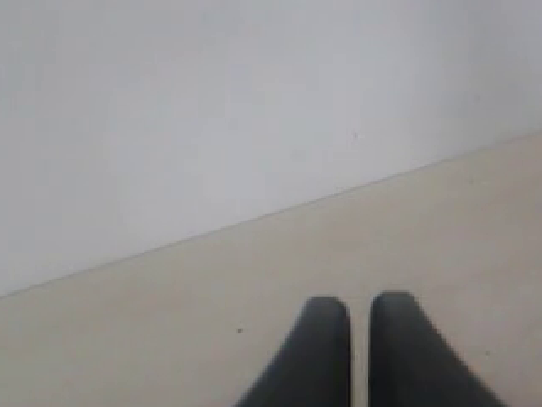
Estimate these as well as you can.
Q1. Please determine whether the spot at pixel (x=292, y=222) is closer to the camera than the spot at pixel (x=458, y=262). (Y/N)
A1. N

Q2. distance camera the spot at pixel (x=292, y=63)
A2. 0.663m

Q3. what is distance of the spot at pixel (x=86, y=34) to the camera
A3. 0.634m

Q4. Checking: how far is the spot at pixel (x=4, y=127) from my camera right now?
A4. 0.653m

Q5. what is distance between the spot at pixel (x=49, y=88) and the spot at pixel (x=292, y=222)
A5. 0.216m

